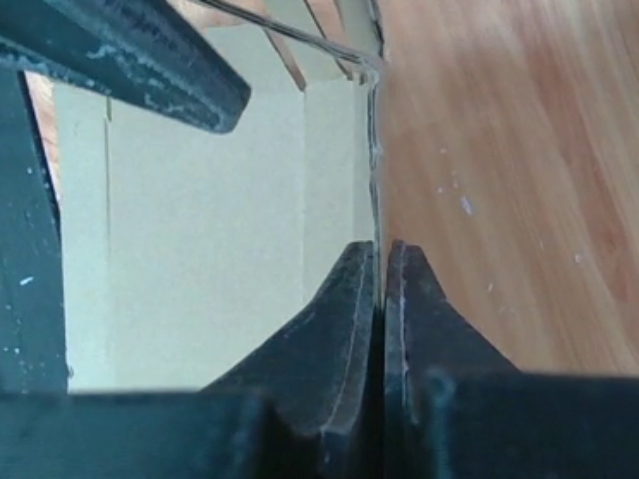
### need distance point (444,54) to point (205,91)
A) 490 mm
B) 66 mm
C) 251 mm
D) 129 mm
C) 251 mm

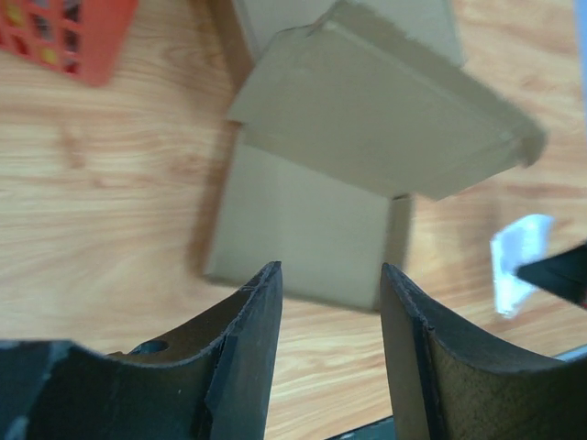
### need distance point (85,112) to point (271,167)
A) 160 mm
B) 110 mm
A) 160 mm

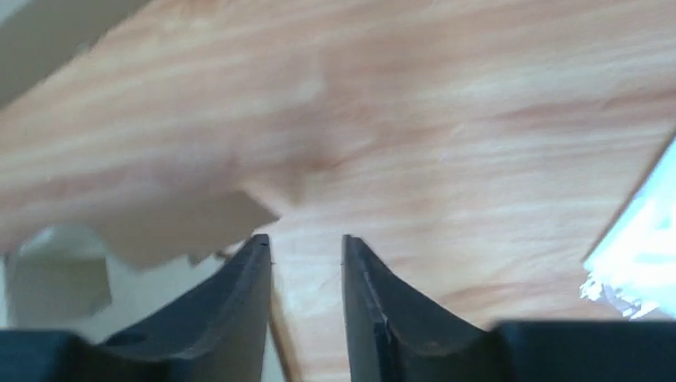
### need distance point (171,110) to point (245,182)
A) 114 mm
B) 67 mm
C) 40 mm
B) 67 mm

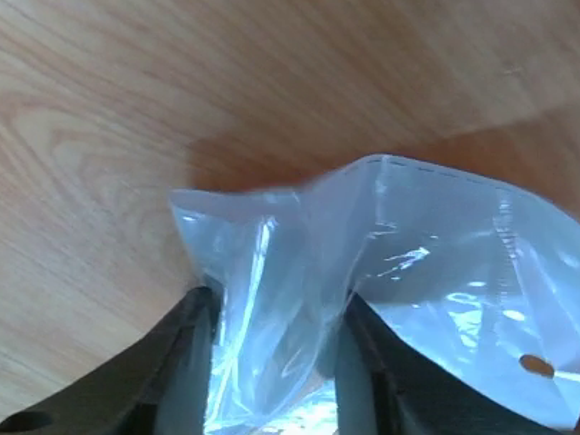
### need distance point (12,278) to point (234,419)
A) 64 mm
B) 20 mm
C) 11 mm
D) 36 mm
A) 64 mm

